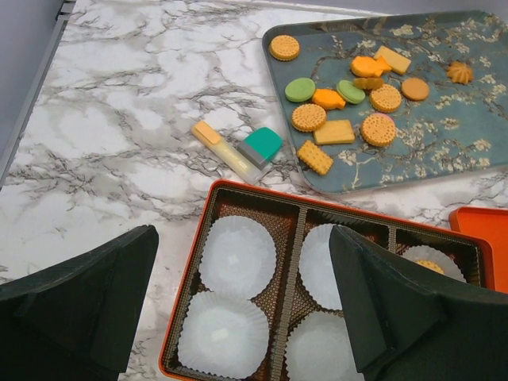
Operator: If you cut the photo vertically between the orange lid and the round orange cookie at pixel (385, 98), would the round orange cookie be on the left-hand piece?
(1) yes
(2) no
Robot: (1)
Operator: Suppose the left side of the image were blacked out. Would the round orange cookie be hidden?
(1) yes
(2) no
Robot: (2)
